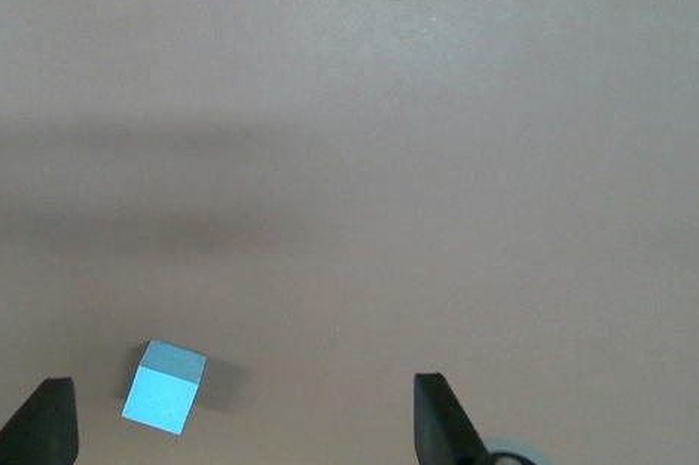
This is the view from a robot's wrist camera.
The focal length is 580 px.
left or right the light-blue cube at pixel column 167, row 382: left
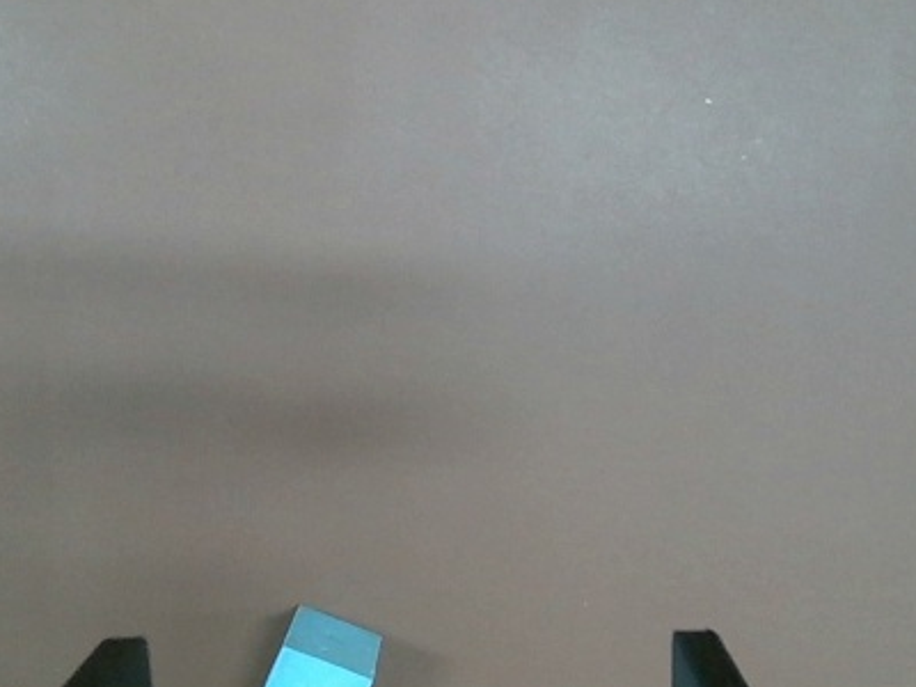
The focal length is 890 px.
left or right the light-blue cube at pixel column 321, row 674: left
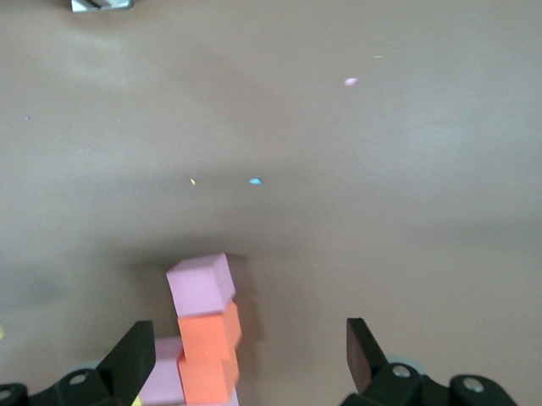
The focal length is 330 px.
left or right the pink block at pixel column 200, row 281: left
